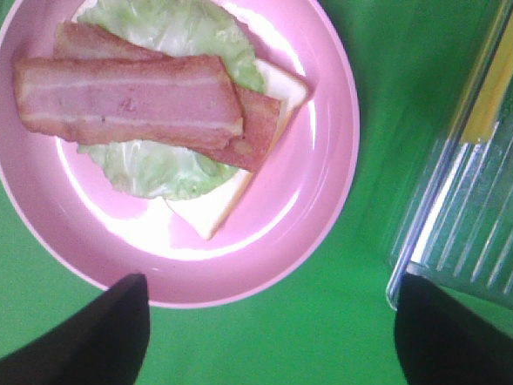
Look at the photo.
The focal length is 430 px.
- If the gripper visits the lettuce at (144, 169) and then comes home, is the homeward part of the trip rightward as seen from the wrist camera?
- yes
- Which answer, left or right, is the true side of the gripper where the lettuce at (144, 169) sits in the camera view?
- left
